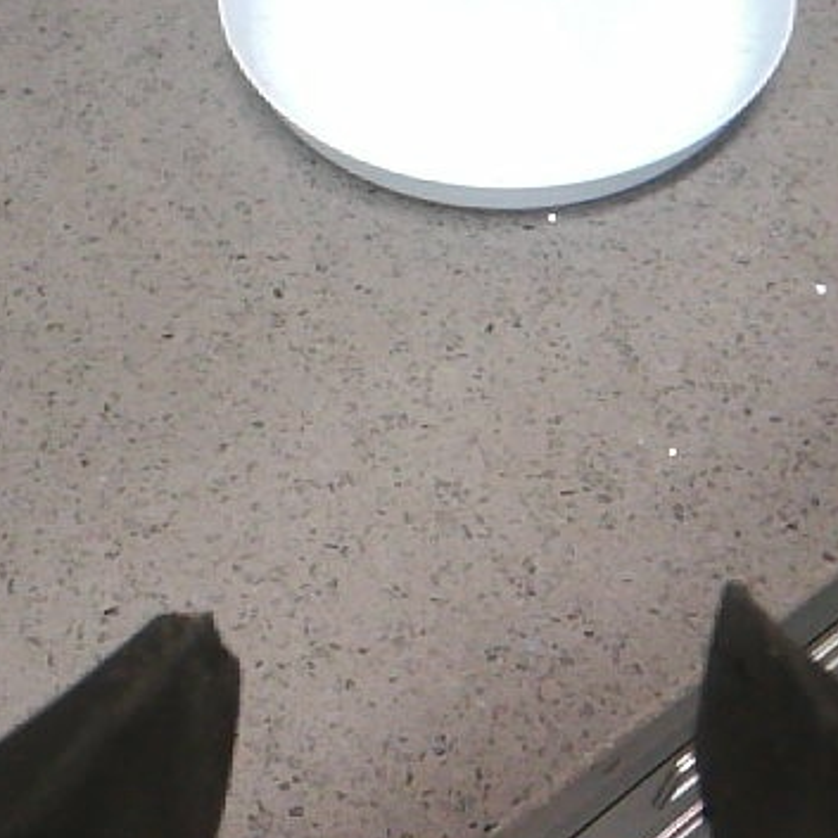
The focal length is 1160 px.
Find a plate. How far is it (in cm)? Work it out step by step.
Location: (473, 60)
Endpoints: (238, 62), (777, 62)
Apparent size = 777 - 238 = 539 px
Real size ≈ 16.5 cm
Distance from the camera = focal length * real size / apparent size = 1160 * 16.5 / 539 = 35.5 cm
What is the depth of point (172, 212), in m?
0.351
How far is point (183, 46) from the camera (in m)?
0.388
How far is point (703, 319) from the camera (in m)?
0.330
